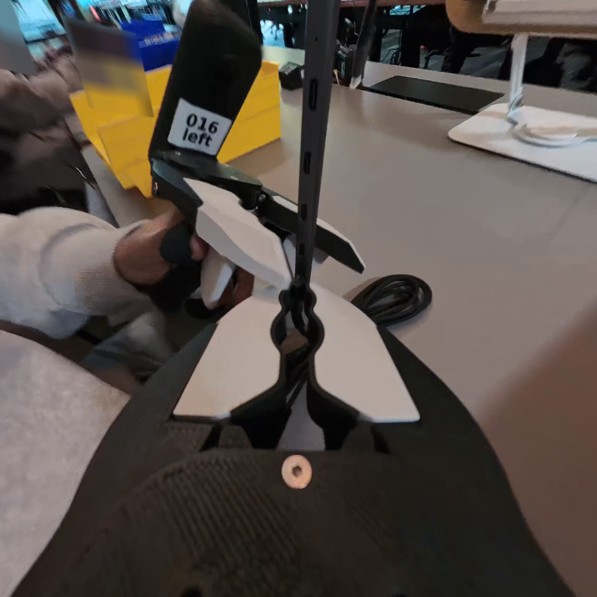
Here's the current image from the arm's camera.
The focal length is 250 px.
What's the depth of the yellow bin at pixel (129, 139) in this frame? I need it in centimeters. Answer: about 32.6 centimeters
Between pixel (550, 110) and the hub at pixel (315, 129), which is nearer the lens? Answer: the hub at pixel (315, 129)
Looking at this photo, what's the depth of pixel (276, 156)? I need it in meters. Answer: about 0.431 meters
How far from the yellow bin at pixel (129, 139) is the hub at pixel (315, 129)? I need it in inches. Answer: about 14.3 inches
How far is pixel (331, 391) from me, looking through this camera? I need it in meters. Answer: about 0.071 meters
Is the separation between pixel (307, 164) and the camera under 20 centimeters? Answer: yes
